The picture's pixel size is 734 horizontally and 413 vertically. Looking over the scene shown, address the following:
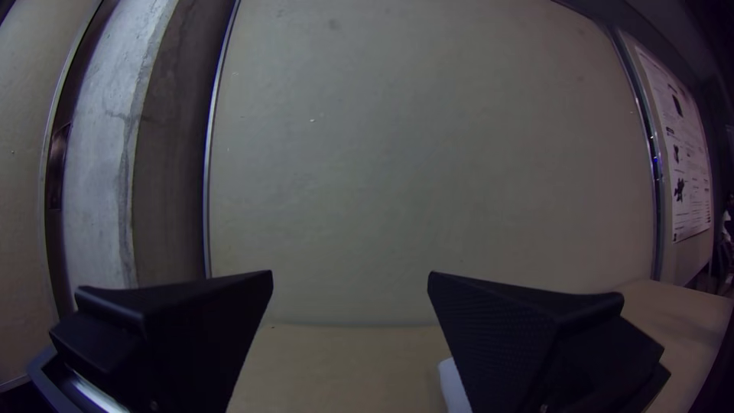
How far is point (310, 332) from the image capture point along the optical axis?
50.9 centimetres

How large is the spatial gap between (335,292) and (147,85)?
63.3cm

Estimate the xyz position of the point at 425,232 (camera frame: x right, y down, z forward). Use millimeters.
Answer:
(162, 49, 555)

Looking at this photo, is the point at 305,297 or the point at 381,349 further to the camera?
the point at 305,297

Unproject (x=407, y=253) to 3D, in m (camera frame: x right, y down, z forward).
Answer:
(0.123, 0.095, 0.556)

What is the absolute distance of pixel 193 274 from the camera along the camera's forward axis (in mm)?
578

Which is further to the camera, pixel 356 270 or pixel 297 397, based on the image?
pixel 356 270

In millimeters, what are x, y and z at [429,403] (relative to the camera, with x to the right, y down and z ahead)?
(105, 259, 271)

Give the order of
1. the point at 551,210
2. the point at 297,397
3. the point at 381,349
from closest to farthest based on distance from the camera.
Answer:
1. the point at 297,397
2. the point at 381,349
3. the point at 551,210

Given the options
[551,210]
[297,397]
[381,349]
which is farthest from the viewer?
[551,210]

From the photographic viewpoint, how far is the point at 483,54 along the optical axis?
56.7cm

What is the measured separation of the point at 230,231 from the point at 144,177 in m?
0.248

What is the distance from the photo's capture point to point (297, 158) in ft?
1.920

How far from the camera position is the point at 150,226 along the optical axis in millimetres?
453

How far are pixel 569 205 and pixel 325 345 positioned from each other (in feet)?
2.230

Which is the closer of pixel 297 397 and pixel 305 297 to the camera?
pixel 297 397

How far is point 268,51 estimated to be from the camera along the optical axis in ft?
1.955

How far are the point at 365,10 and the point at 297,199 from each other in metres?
0.560

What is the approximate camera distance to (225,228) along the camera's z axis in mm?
594

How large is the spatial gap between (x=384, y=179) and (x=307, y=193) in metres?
0.172

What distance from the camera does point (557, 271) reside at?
0.509 metres

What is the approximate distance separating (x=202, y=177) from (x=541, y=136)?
887mm

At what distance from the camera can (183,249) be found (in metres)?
0.550
